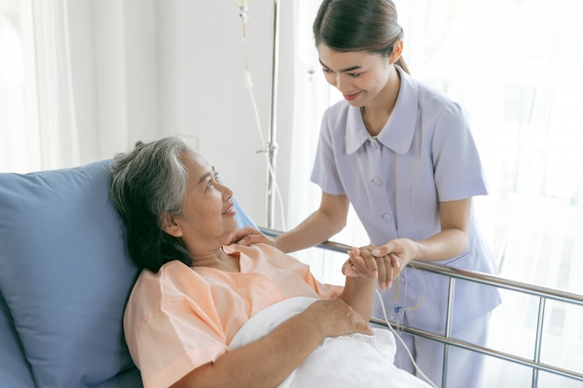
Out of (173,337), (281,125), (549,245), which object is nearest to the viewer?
(173,337)

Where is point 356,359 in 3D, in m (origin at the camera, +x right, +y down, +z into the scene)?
(0.15, 0.40, 1.53)

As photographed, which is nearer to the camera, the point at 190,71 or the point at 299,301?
the point at 299,301

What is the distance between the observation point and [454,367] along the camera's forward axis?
77.2 inches

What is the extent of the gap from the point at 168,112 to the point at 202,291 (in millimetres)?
2362

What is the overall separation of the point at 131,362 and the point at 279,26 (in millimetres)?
1934

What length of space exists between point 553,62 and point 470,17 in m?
0.38

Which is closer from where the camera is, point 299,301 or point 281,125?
point 299,301

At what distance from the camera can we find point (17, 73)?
3.25 metres

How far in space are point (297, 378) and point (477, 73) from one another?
1.51 metres

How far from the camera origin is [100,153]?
3779mm

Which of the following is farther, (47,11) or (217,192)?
(47,11)

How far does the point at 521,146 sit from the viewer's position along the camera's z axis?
243 cm

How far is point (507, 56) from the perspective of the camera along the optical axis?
241 cm

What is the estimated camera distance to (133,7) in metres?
3.49

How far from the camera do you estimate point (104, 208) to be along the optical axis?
1695mm

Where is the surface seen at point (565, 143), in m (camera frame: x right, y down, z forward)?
(0.99, -0.18, 2.31)

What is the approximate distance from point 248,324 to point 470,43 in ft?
5.02

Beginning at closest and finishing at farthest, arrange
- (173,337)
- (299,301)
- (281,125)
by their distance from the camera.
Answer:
(173,337), (299,301), (281,125)

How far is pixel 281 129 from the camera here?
3.25 metres

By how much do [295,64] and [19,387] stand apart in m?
1.98

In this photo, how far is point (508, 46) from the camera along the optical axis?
2.40m

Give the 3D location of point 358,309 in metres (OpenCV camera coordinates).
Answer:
(0.18, 0.32, 1.77)
